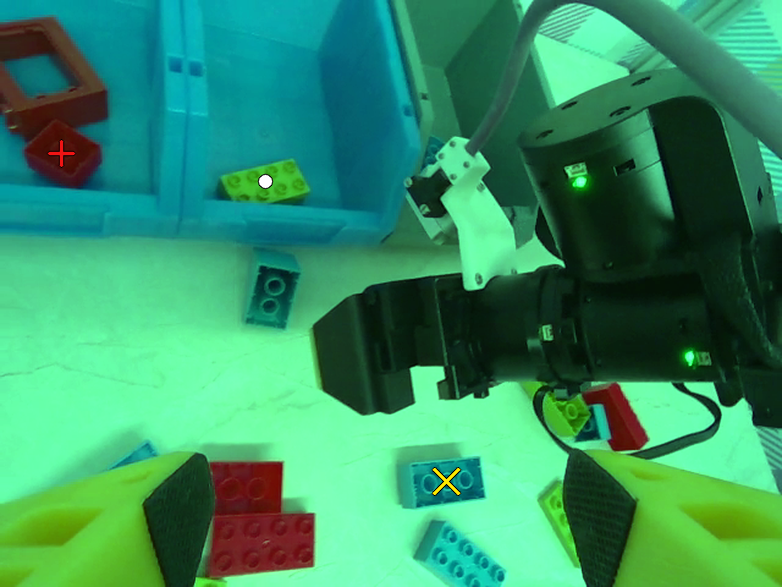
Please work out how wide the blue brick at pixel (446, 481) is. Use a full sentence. A grasp on the blue brick at pixel (446, 481) requires a jaw opening of about 31 millimeters.
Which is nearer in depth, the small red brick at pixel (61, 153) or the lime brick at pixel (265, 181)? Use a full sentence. Between the small red brick at pixel (61, 153) and the lime brick at pixel (265, 181), the one that comes first in depth is the small red brick.
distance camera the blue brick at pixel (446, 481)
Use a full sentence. From the viewpoint of this photo, the blue brick at pixel (446, 481) is 360 millimeters away.
